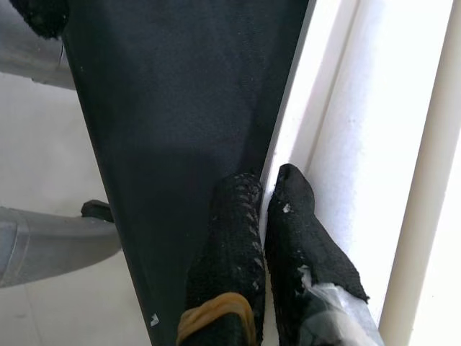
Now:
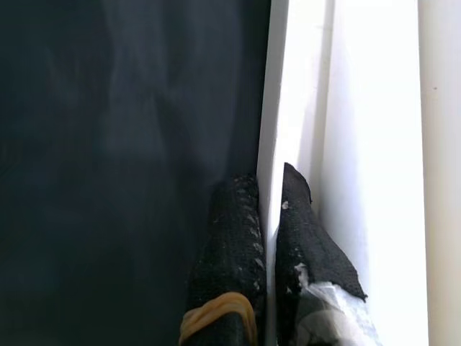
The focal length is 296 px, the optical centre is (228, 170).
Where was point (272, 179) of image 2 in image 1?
moved
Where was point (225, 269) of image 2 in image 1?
on the gripper
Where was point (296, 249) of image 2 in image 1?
on the gripper
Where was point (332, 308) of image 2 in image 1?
on the gripper
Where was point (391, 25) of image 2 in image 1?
out of view
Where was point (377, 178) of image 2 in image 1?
out of view
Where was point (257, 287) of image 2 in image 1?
on the gripper
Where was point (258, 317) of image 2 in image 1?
on the gripper
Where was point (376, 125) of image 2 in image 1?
out of view
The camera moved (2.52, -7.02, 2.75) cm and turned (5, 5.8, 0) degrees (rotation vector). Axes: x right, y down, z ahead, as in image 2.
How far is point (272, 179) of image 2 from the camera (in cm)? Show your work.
Match in image 1: it moved, so can't triangulate
Estimated depth ≈ 7.0 cm
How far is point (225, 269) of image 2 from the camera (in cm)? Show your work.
Match in image 1: it moves with the camera, so can't triangulate
Estimated depth ≈ 5.7 cm
